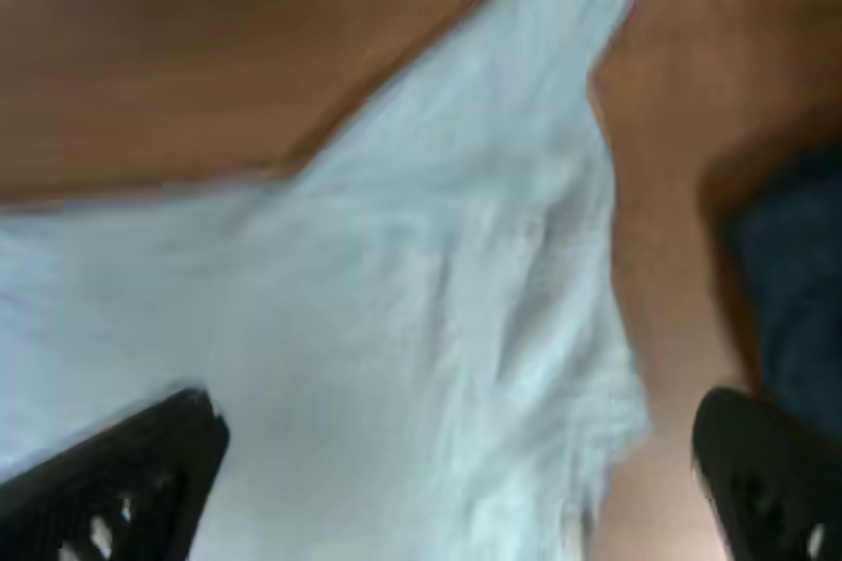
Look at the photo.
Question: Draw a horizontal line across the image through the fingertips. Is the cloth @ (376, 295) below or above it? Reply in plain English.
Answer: In the image, the cloth @ (376, 295) is above the fingertips.

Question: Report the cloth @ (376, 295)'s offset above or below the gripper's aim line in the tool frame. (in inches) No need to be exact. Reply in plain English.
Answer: Go 3 inches down.

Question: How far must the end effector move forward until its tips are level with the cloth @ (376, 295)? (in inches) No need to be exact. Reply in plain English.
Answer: 9 inches more.

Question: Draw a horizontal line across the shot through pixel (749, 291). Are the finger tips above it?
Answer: No.

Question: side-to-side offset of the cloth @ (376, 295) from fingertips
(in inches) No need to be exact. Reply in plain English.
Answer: It's 2 inches left.

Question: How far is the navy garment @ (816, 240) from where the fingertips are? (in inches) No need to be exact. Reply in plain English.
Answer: About 9 inches.

